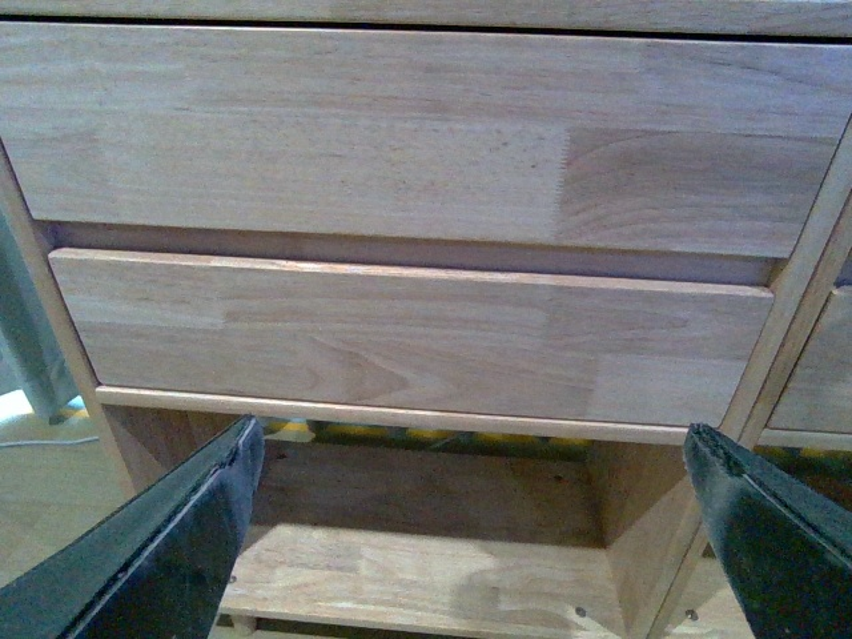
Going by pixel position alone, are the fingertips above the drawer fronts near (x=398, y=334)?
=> No.
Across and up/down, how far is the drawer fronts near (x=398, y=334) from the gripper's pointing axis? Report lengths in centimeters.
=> Shift 2.9 cm left and 14.6 cm down.
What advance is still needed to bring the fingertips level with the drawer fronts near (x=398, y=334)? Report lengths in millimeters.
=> The drawer fronts near (x=398, y=334) is 283 mm ahead.
